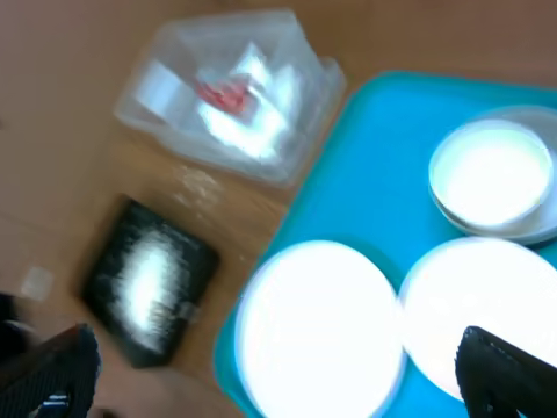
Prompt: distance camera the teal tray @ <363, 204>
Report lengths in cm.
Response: 41.3

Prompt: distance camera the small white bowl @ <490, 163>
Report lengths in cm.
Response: 26.4

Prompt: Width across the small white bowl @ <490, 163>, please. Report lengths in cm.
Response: 7.9

